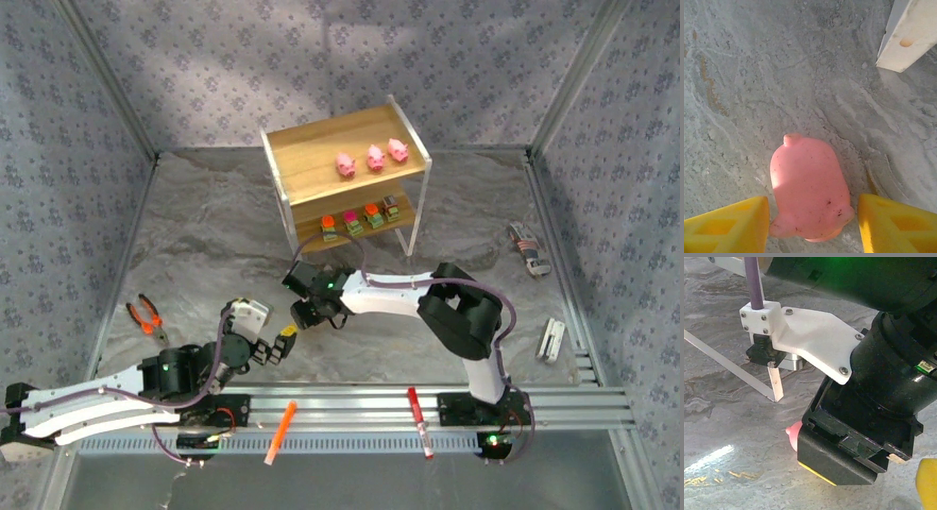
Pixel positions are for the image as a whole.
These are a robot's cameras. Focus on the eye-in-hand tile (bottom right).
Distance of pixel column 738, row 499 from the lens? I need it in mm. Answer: It's about 220 mm away.
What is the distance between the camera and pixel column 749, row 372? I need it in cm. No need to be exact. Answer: Maybe 31 cm.
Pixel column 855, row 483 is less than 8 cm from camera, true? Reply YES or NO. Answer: NO
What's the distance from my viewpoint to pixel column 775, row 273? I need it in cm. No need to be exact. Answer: Roughly 9 cm.
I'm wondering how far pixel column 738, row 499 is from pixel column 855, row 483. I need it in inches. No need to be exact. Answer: Roughly 4 in in a straight line.
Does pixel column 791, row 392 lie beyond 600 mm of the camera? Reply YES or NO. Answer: NO
